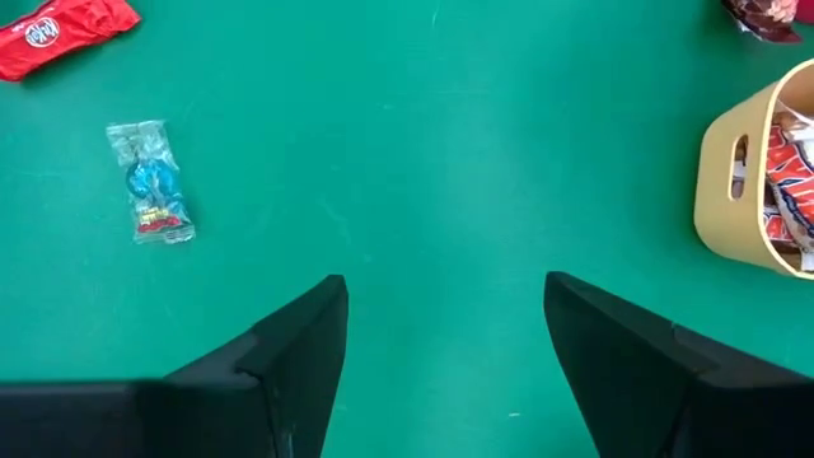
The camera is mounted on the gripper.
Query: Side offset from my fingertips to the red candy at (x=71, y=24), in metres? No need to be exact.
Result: Left by 0.20 m
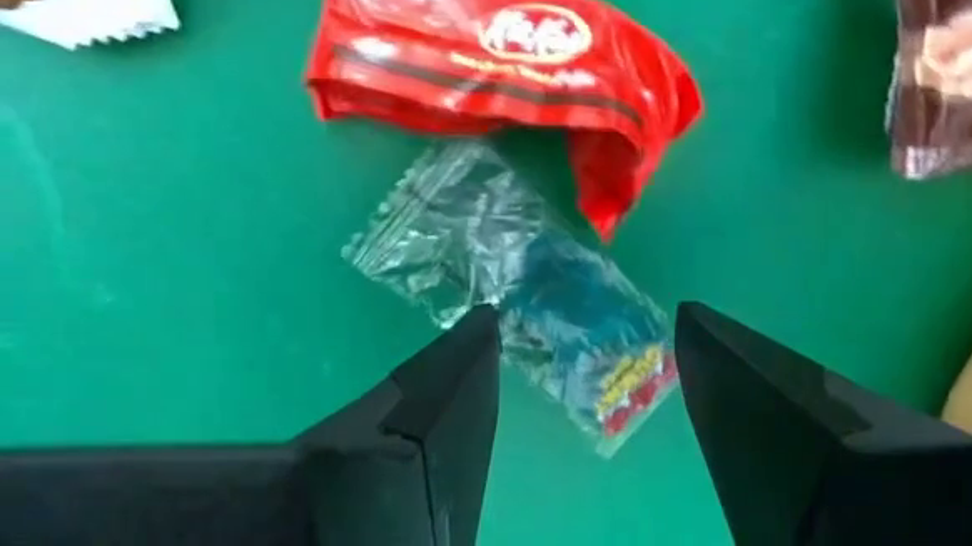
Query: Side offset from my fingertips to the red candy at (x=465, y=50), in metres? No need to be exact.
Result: Left by 0.02 m
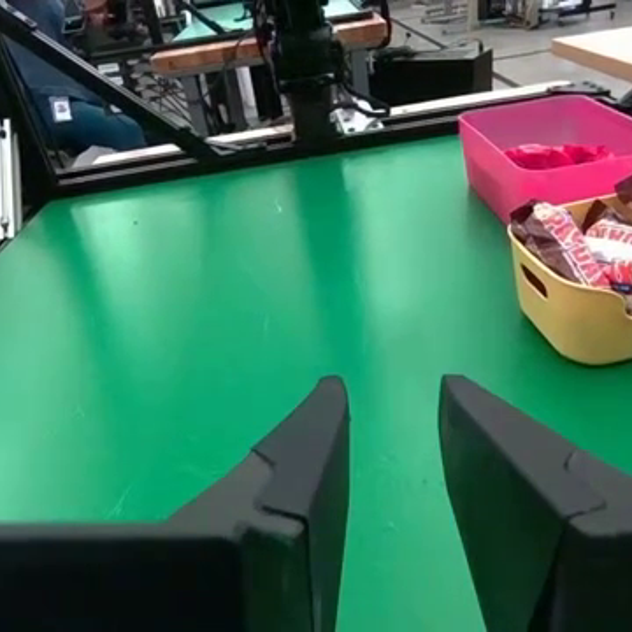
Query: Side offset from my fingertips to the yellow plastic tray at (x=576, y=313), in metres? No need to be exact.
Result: Right by 0.12 m
